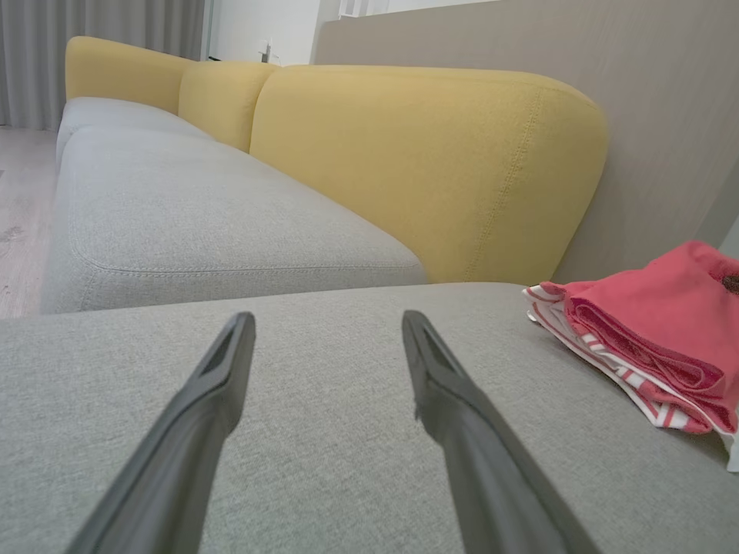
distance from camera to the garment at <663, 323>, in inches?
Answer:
about 12.6 inches
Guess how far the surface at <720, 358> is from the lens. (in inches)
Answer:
about 11.3 inches
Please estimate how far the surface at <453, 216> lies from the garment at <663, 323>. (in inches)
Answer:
about 16.5 inches
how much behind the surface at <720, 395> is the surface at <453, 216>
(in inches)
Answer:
about 17.3 inches
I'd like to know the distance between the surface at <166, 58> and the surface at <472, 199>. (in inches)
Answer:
about 92.2 inches
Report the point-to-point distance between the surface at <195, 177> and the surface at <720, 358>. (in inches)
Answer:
about 28.5 inches
